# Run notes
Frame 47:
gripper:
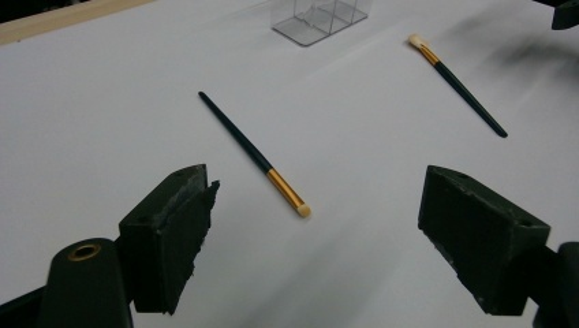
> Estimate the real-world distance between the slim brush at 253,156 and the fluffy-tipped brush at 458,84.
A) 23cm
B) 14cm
A
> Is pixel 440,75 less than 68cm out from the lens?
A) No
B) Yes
B
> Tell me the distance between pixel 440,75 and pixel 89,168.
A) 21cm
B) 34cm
B
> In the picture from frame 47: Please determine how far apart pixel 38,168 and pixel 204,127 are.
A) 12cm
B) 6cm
A
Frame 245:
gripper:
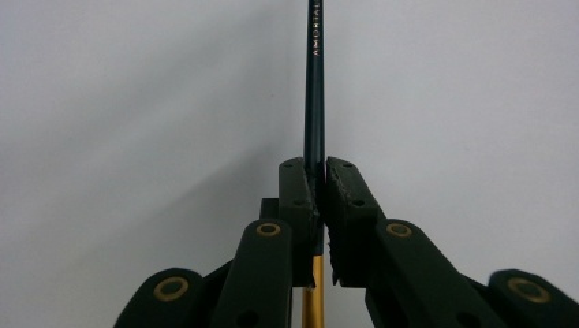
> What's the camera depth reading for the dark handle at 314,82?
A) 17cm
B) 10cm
B
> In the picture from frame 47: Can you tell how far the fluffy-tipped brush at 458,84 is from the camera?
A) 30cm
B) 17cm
A
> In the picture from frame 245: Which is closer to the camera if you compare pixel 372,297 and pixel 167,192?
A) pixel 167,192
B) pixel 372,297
B
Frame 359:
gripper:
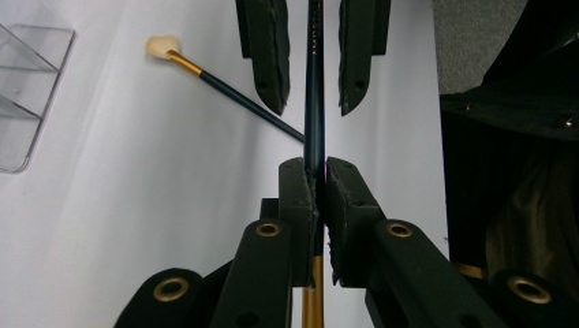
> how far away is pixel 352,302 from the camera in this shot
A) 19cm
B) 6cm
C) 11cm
A
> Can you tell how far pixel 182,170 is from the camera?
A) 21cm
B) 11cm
A
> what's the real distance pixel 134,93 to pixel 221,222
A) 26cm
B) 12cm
B
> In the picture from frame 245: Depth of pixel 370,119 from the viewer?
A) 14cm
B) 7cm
A
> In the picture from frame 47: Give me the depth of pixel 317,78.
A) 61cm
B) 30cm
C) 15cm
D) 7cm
B
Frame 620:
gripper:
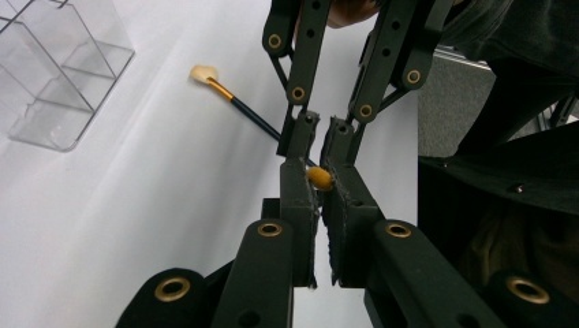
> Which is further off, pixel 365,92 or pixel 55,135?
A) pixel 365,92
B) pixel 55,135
B
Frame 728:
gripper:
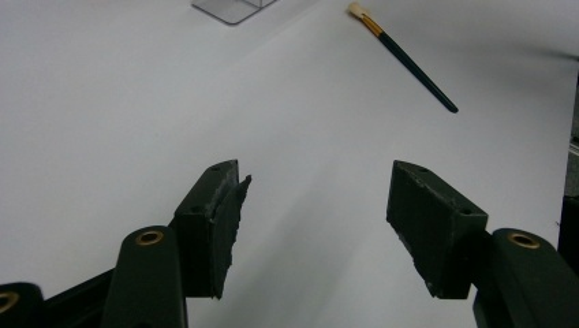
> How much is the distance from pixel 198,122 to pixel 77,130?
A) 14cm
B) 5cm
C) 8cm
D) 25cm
C
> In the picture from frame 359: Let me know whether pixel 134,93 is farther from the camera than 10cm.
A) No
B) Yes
B
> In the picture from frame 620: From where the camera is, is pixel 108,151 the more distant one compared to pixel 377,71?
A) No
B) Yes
B
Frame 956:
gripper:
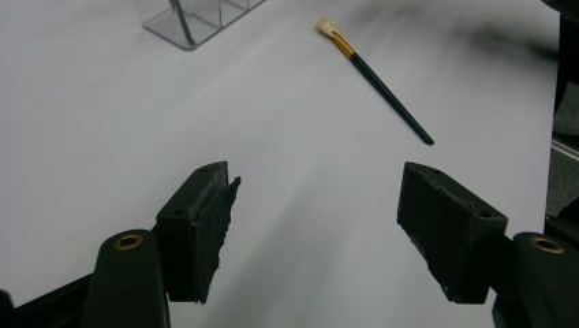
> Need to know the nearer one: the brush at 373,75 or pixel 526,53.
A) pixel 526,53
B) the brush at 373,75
B
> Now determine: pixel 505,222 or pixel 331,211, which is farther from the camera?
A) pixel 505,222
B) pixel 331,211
B
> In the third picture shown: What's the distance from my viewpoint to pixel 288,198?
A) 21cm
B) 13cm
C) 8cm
C
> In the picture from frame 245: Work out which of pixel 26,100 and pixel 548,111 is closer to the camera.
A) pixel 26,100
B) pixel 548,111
A
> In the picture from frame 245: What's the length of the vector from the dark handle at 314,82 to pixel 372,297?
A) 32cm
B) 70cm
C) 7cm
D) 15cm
C
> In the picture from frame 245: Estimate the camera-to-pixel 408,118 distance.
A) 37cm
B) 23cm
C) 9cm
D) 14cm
D
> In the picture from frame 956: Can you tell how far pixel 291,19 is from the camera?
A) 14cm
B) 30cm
B
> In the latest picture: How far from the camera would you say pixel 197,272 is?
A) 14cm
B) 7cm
B
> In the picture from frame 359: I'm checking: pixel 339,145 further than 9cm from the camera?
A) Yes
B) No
A
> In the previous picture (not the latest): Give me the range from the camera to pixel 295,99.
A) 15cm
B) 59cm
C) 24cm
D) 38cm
C
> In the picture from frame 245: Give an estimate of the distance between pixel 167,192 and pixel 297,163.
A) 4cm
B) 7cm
B
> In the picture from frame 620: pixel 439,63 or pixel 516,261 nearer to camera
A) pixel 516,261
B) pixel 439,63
A
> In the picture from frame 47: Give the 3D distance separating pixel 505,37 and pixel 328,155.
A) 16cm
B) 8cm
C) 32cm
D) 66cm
C
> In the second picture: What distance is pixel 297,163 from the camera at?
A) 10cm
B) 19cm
A
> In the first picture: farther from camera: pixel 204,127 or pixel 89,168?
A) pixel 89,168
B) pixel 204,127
B
